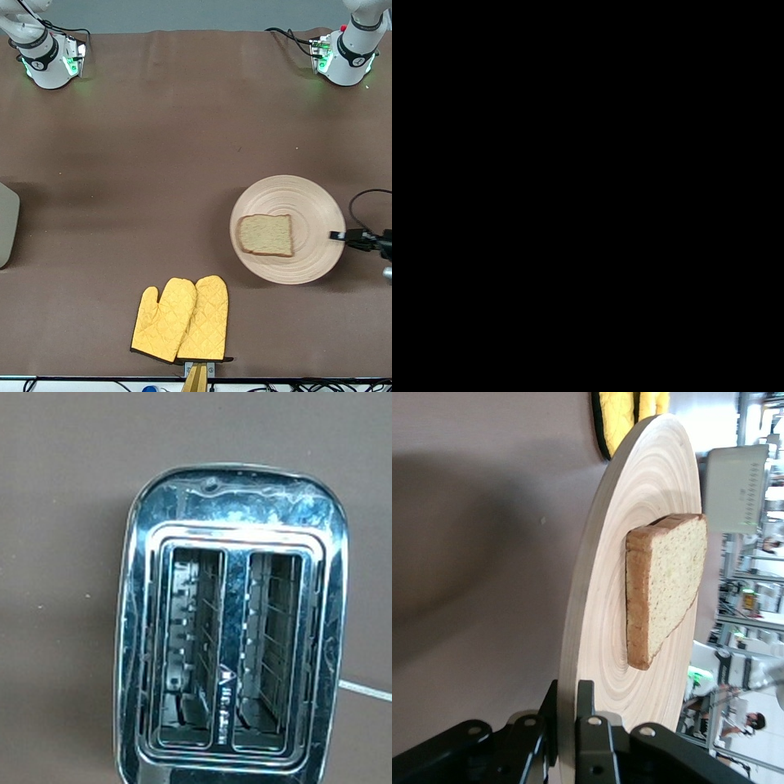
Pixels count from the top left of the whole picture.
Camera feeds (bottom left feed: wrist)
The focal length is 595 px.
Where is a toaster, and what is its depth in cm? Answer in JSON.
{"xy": [234, 659], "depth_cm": 41.0}
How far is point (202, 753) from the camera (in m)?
0.42
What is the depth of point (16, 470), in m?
0.58
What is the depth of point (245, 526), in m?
0.39
